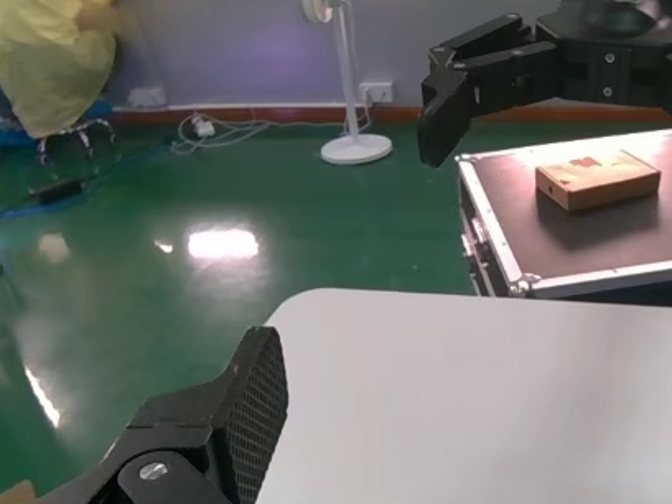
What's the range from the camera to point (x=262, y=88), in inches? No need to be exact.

158 in

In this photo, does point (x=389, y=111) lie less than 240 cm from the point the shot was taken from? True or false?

False

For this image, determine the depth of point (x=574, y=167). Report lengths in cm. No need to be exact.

162 cm

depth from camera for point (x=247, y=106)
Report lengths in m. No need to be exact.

4.08 m

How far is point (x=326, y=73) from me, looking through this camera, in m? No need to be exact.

3.86 m

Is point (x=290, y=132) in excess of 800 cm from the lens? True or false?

False

